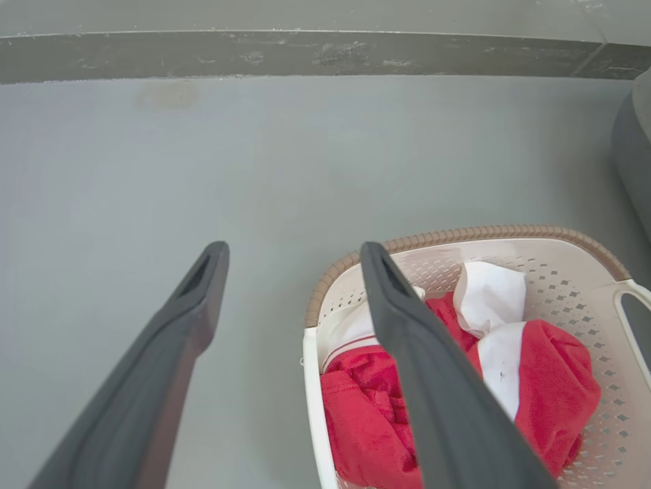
basket position in the image = <585, 286>
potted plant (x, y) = not in this picture
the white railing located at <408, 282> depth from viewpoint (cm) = white railing not found
